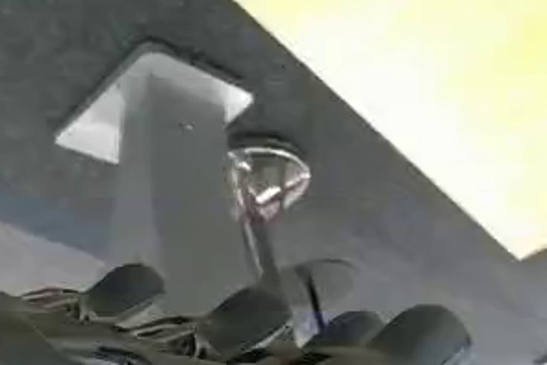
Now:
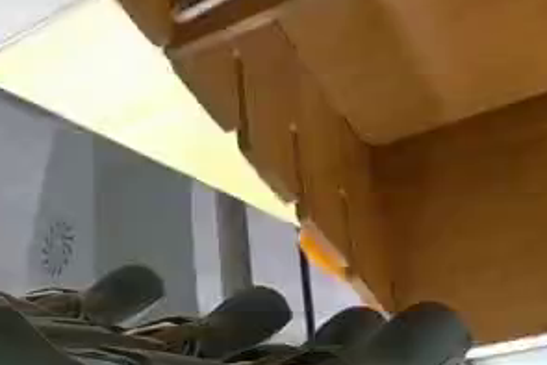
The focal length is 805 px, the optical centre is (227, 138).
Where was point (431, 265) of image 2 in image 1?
out of view
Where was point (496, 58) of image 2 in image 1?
out of view
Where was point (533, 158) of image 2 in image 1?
out of view
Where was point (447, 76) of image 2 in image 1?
out of view
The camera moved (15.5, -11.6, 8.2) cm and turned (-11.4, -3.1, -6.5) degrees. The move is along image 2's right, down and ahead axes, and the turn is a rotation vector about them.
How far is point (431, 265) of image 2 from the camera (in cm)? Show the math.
Match in image 1: out of view, so can't triangulate
Depth by eye ≈ 21.1 cm
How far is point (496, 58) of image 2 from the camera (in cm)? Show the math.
Match in image 1: out of view, so can't triangulate
Depth by eye ≈ 20.2 cm
